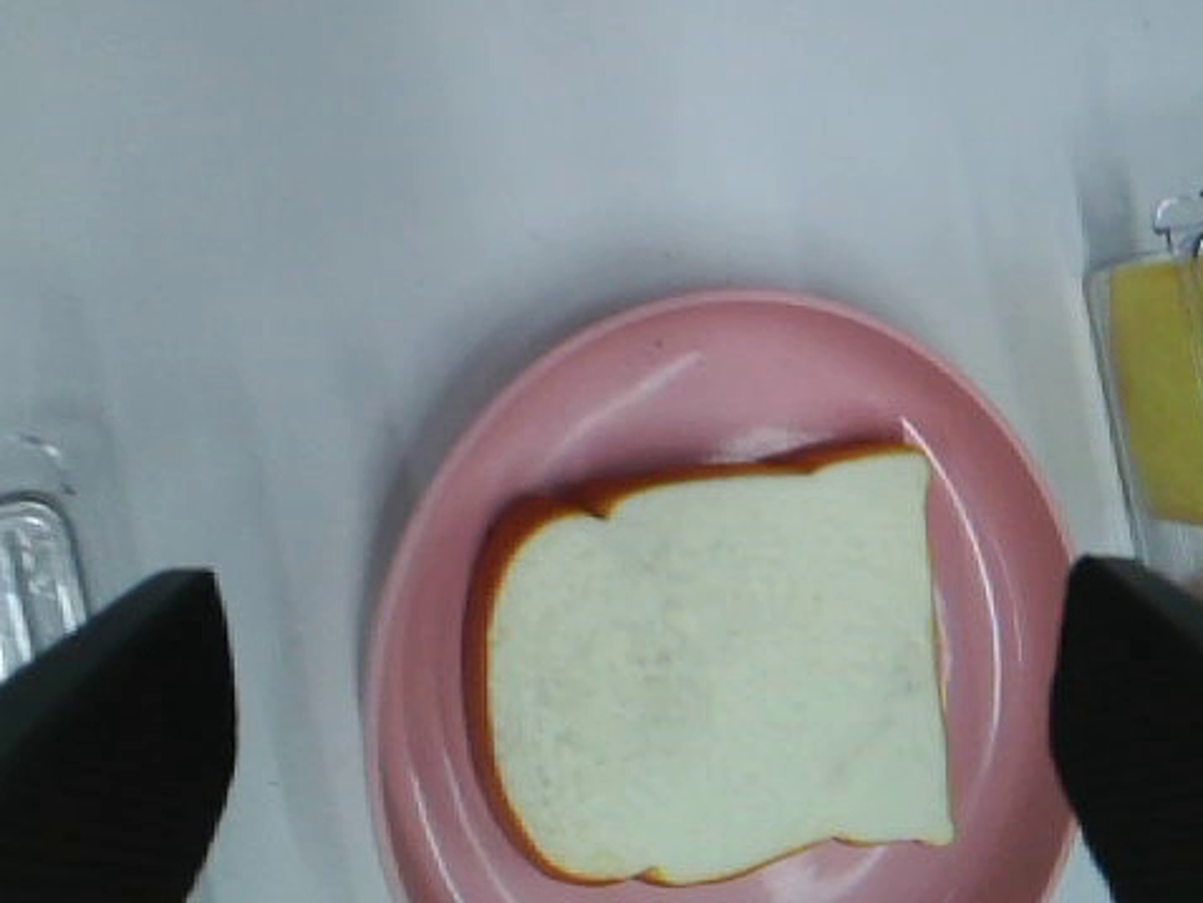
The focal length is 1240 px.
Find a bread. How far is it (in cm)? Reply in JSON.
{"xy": [704, 699], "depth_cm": 32.3}
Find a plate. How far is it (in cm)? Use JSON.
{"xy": [714, 377], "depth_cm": 34.7}
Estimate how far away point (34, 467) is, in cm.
29.2
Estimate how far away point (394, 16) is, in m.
0.33
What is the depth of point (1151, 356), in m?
0.39
